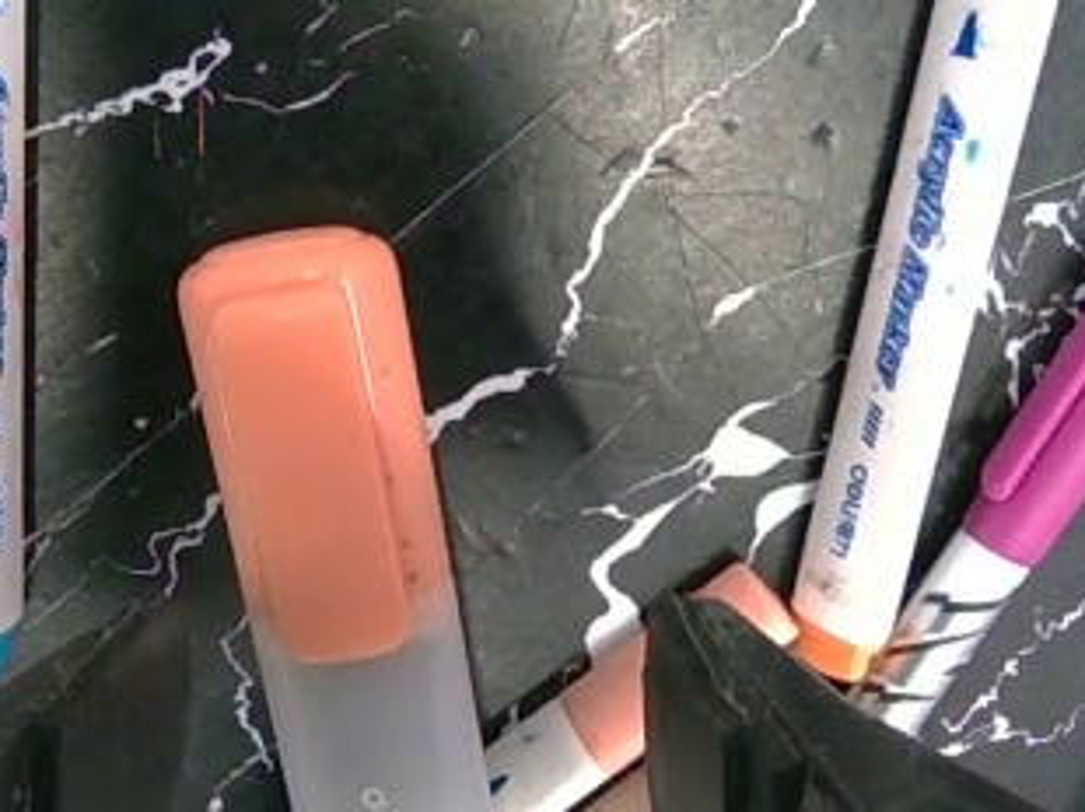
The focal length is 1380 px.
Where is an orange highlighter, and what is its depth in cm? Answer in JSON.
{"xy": [295, 323], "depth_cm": 14.0}
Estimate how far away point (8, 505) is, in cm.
15.7
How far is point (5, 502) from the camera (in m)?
0.156
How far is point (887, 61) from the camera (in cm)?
15.4
